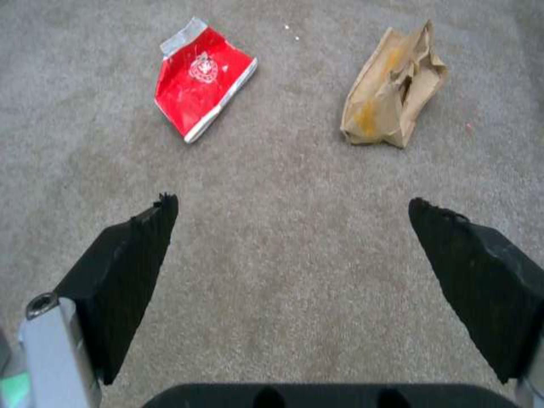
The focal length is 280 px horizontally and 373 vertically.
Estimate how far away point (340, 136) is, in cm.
39.1
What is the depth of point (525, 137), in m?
0.399
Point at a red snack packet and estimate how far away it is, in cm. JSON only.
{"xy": [203, 77], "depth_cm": 39.0}
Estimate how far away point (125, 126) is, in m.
0.395
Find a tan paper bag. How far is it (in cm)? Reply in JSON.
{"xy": [391, 93], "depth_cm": 33.9}
